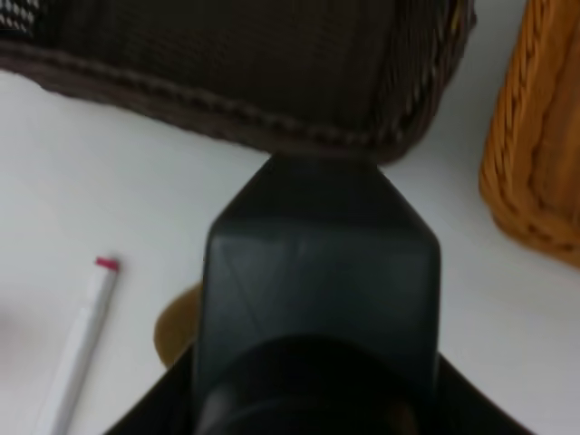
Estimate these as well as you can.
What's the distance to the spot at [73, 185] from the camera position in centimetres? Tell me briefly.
Close to 35.7 cm.
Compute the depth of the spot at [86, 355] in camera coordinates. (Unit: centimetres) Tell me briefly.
33.5 cm or so.
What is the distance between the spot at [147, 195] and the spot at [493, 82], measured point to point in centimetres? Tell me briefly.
Best guess: 23.8 cm.
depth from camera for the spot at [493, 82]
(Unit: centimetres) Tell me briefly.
The depth is 36.7 cm.
